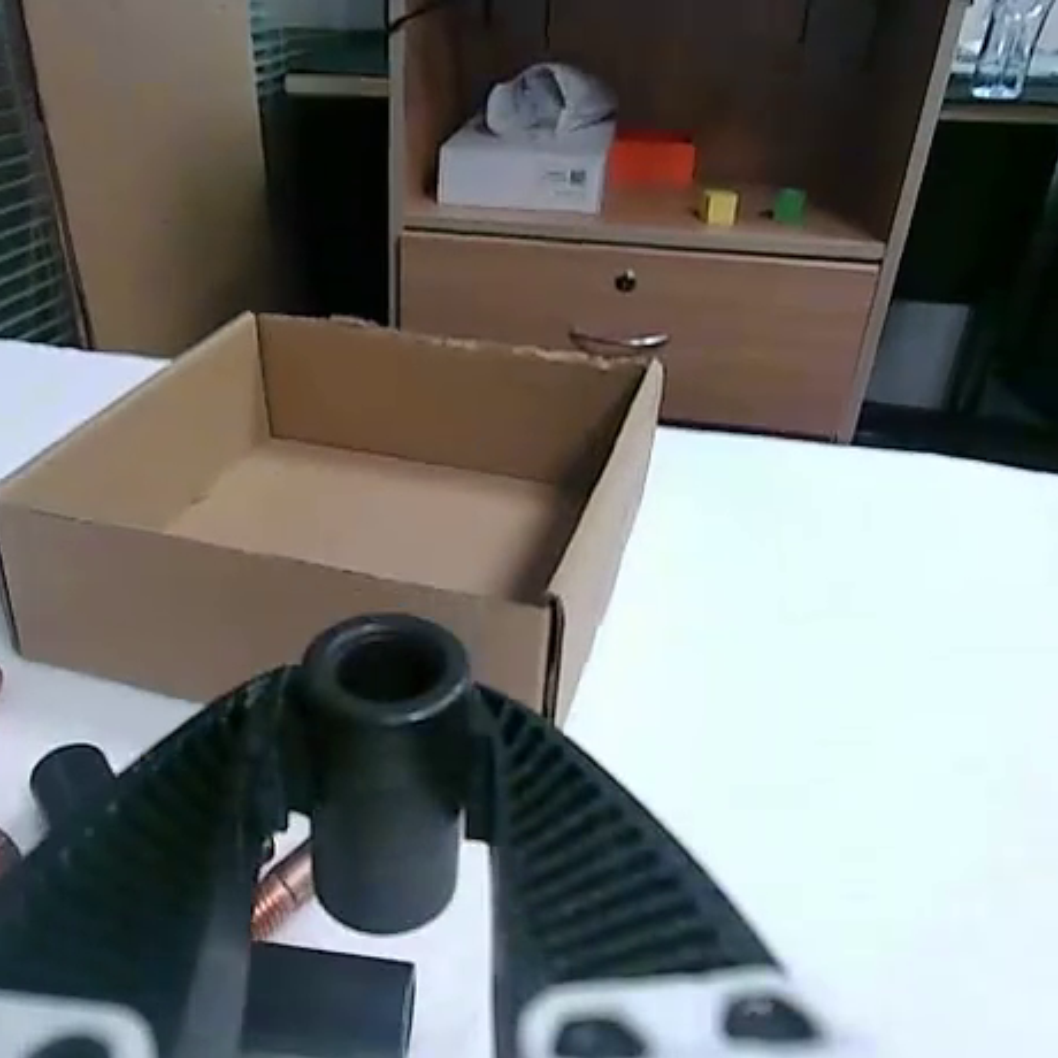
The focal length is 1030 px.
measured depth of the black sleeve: 12 cm
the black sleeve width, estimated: 2 cm
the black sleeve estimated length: 4 cm
